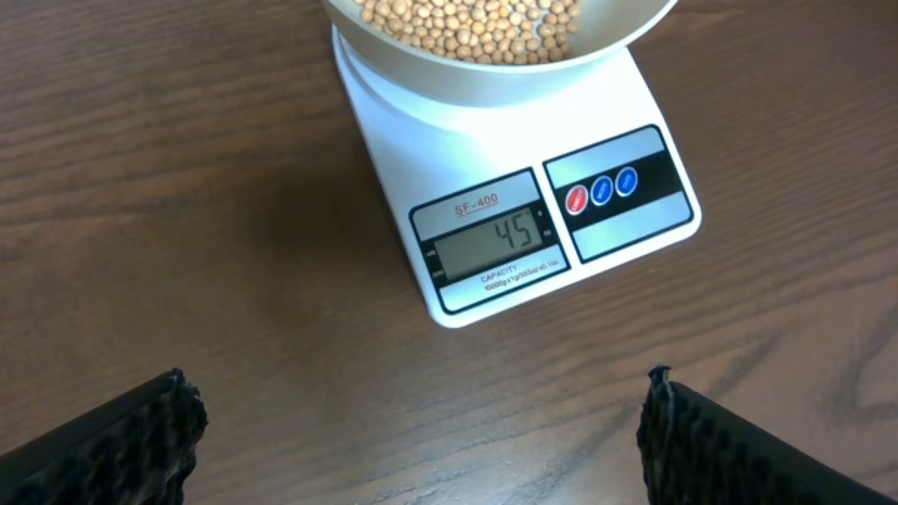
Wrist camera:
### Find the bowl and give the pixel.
(499,29)

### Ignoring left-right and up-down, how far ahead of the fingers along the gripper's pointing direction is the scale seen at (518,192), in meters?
about 0.158m

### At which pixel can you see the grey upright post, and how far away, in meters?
The camera can't see the grey upright post from here.

